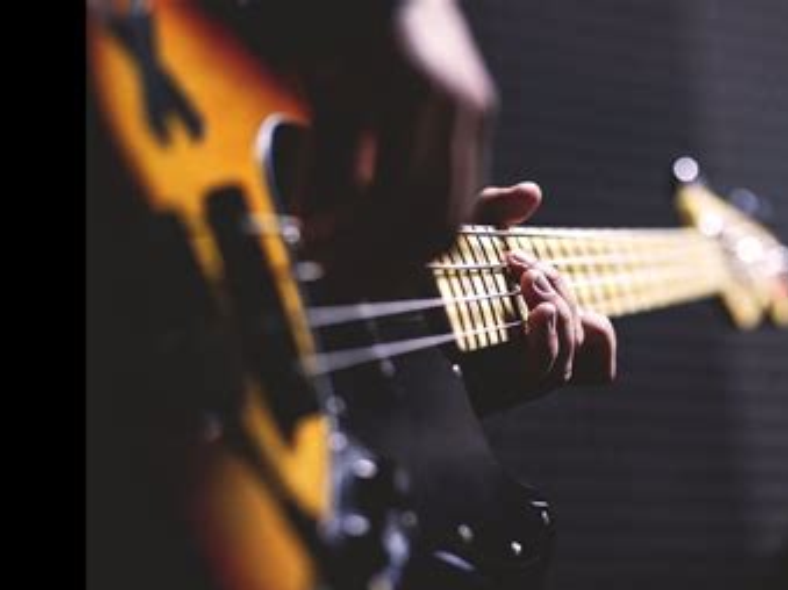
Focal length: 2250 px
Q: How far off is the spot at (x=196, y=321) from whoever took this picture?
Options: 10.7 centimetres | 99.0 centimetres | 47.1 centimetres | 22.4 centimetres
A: 99.0 centimetres
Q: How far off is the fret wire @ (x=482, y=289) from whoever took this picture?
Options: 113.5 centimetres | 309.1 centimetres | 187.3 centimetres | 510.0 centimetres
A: 113.5 centimetres
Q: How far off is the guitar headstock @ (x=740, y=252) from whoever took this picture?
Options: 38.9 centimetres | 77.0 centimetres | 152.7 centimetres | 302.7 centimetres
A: 152.7 centimetres
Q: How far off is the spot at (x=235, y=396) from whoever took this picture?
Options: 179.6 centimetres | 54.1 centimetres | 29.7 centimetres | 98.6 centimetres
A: 98.6 centimetres
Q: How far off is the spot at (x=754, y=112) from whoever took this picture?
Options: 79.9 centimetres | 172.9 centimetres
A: 172.9 centimetres
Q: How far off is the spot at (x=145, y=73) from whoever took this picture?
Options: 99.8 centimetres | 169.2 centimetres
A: 99.8 centimetres
